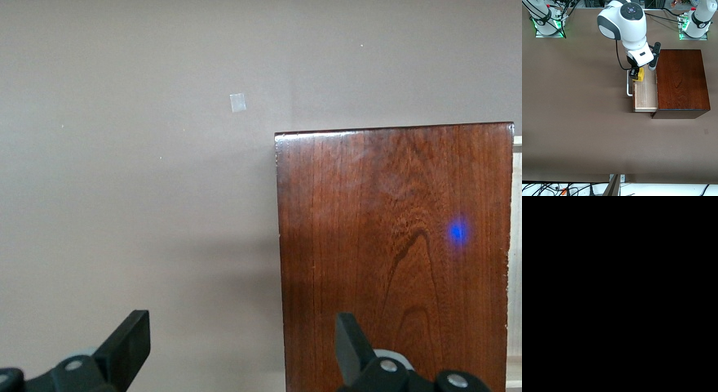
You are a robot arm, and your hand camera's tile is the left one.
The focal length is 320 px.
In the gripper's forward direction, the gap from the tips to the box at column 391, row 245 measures 182 mm.
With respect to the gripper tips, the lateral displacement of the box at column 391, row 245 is 151 mm right.
